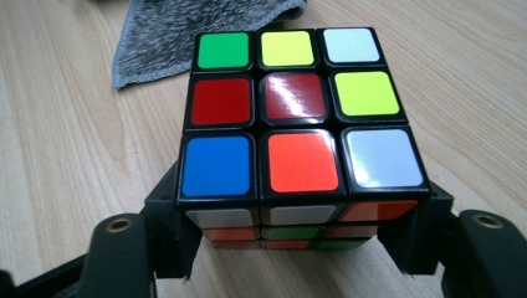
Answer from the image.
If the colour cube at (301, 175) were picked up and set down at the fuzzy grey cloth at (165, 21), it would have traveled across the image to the left.
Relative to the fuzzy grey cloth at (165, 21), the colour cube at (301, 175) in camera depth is closer.
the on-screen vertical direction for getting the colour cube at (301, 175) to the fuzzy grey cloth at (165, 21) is up
